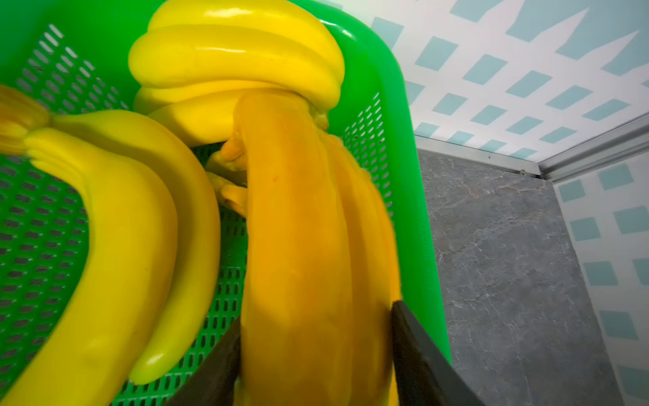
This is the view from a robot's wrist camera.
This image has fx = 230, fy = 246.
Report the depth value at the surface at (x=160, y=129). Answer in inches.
5.6 in

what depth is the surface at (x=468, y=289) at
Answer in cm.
25.7 cm

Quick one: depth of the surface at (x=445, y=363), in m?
0.055 m

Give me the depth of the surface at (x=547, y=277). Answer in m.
0.292 m

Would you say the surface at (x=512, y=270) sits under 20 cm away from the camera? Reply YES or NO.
NO

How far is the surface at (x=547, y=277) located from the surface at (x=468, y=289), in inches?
5.1 in

